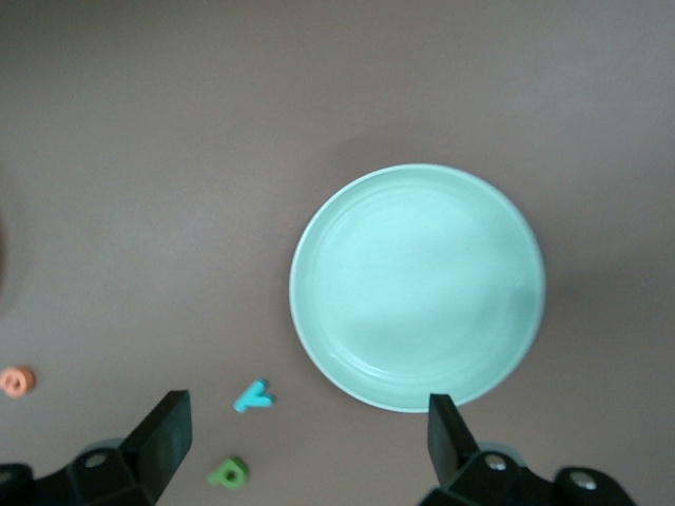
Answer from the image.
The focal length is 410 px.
Input: I want to know how far the spot at 480,69 is from the camera.
A: 32.7 cm
B: 87.1 cm
C: 53.3 cm
D: 142.1 cm
Output: A
Input: Straight-line distance, the spot at 508,172 to the spot at 392,377?
A: 29.1 cm
B: 19.6 cm
Output: B
Input: What depth would a depth sensor at the camera report for the spot at 97,179?
A: 35.8 cm
B: 12.3 cm
C: 21.0 cm
Output: A
Input: The spot at 217,397 is how far from the camera?
A: 76.2 cm
B: 36.9 cm
C: 157.5 cm
D: 17.8 cm
Output: B
Input: Compute the depth of the spot at 508,172 in camera coordinates.
A: 101.2 cm
B: 69.8 cm
C: 48.2 cm
D: 33.2 cm
Output: D
Input: What's the camera depth reading for the spot at 392,377?
A: 34.6 cm
B: 78.1 cm
C: 23.0 cm
D: 52.0 cm
Output: A
